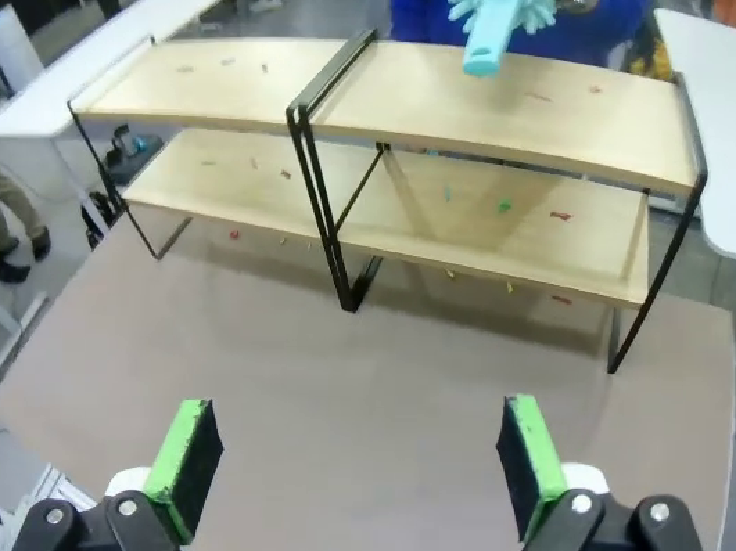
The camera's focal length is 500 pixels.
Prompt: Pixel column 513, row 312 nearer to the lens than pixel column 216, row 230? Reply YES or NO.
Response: YES

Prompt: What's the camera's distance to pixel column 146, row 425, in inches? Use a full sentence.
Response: The depth at pixel column 146, row 425 is 27.3 in.

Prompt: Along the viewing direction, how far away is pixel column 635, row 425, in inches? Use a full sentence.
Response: The distance from the camera to pixel column 635, row 425 is 23.1 in.

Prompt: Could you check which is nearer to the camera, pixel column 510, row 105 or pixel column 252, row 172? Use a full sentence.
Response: Comparing pixel column 510, row 105 and pixel column 252, row 172, the smaller distance from the camera belongs to pixel column 510, row 105.

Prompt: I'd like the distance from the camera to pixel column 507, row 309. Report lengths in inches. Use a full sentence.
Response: The depth at pixel column 507, row 309 is 28.8 in.

